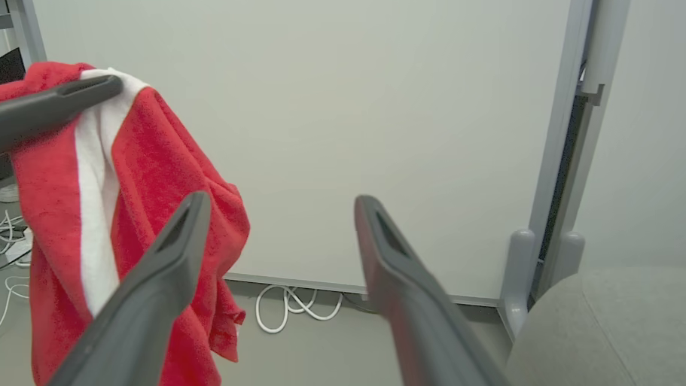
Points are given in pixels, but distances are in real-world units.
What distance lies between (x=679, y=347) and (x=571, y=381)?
0.087m

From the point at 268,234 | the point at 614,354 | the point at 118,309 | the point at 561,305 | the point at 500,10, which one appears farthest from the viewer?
the point at 268,234

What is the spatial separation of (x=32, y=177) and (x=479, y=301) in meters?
0.813

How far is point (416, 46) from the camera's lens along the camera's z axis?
2.009 feet

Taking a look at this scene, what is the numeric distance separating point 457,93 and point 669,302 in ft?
1.280

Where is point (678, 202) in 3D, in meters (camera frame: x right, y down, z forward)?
(0.555, 0.016, 0.675)

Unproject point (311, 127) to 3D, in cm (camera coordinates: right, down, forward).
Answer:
(-6.1, -12.2, 68.4)

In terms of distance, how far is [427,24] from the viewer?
598mm

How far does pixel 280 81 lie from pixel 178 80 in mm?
204

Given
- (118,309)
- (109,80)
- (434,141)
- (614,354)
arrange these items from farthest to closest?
(434,141) → (614,354) → (109,80) → (118,309)

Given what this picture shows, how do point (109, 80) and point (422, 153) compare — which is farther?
point (422, 153)

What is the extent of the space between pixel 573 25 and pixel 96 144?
0.663m

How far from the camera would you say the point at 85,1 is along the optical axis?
24.50 inches

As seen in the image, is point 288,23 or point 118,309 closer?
point 118,309

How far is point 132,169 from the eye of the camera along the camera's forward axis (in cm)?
16.6

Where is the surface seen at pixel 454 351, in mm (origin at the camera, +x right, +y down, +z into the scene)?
(19, 27, 66)

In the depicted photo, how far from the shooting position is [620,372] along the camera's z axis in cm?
32.9

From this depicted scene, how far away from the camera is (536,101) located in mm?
633

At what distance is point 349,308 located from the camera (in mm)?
869

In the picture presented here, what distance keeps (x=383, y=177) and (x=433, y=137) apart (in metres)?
0.114

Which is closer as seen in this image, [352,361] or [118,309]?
[118,309]

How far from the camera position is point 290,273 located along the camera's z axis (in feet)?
2.716

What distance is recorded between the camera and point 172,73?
2.177ft
